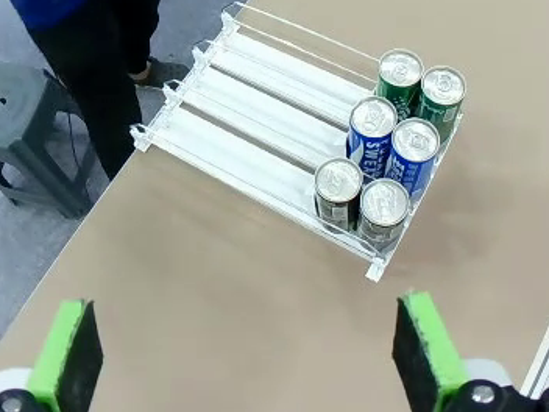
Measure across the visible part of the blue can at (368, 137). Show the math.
Real span ≈ 4.6 cm
Edges: (348, 132), (389, 143)
Span in pixels = √((389 − 348)² + (143 − 132)²) = 42 px
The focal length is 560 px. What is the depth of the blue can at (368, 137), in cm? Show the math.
Depth = focal length × real span / span in pixels = 560 × 4.6 / 42 = 61.3 cm
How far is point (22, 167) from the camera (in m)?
1.51
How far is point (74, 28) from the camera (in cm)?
102.9
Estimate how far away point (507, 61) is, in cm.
76.5
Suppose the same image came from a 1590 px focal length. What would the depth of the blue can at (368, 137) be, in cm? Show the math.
Depth = focal length × real span / span in pixels = 1590 × 4.6 / 42 = 174.1 cm
